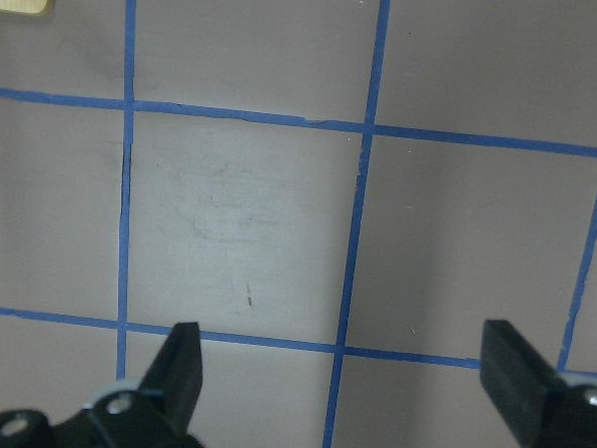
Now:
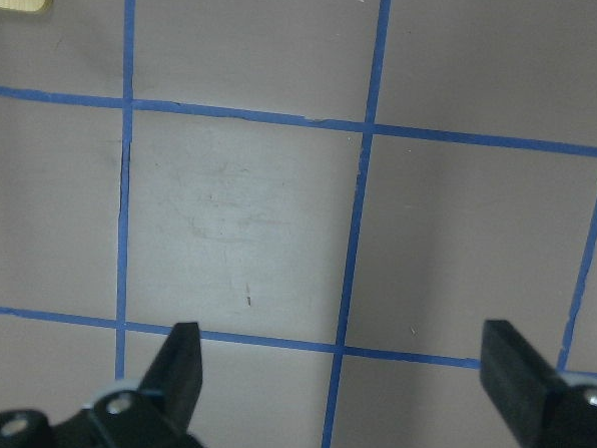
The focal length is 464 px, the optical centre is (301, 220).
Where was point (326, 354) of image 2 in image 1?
[326, 354]
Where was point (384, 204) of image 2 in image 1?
[384, 205]
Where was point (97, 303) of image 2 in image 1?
[98, 303]
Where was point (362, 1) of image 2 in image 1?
[361, 3]
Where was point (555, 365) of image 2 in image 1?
[555, 364]
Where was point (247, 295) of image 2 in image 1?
[248, 295]
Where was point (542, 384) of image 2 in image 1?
on the gripper
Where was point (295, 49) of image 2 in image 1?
[296, 50]
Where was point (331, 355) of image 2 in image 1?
[331, 355]
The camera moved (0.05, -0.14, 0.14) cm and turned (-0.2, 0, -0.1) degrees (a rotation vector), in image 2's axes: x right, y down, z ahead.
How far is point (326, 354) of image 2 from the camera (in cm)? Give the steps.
Same point in image 1: (326, 354)
Lens distortion: small
Corrected for the turn = (326, 354) rotated by (0.2, 0, 0.1) degrees = (326, 352)
Disparity in y = 352 - 354 = -2 px, too small to triangulate
Depth ≈ 49.3 cm
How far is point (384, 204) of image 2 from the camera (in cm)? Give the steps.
Same point in image 1: (384, 205)
Lens distortion: small
Corrected for the turn = (384, 205) rotated by (0.2, 0, 0.1) degrees = (384, 204)
Disparity in x = 384 - 384 = 0 px, too small to triangulate
Depth ≈ 46.9 cm
